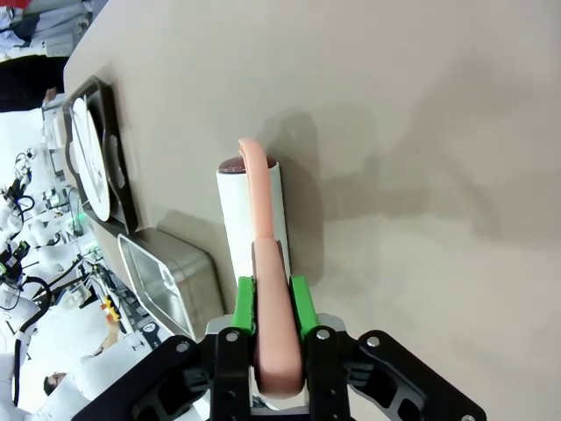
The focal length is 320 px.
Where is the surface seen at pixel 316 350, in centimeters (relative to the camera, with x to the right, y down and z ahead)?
(1.1, 4.4, 9.8)

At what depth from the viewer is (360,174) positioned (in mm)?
187

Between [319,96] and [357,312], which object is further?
[357,312]

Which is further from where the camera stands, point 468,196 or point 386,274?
point 386,274

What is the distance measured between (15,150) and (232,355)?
4731 millimetres

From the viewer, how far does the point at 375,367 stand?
9.4cm

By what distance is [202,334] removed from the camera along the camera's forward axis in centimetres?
33.9

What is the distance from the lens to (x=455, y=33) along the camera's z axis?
119 mm

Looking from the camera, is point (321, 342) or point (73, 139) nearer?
point (321, 342)

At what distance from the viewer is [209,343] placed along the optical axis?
0.348 ft

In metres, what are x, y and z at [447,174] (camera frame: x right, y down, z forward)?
(0.086, -0.021, 0.150)

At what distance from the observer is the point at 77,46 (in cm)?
50.9

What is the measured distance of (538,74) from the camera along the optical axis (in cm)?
9.9

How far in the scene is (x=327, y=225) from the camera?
22.0 centimetres

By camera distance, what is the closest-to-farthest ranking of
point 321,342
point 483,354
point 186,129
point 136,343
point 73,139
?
point 321,342 → point 483,354 → point 186,129 → point 73,139 → point 136,343

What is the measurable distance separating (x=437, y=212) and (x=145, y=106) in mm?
340

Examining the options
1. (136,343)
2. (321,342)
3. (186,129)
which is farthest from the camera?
(136,343)

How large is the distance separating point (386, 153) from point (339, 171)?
0.035 metres

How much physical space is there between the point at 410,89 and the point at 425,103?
11mm

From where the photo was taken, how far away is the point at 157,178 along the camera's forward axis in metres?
0.385

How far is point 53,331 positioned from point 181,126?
421.3 cm

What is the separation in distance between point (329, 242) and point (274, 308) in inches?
4.21

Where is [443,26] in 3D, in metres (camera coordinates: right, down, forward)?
(0.079, -0.092, 0.121)
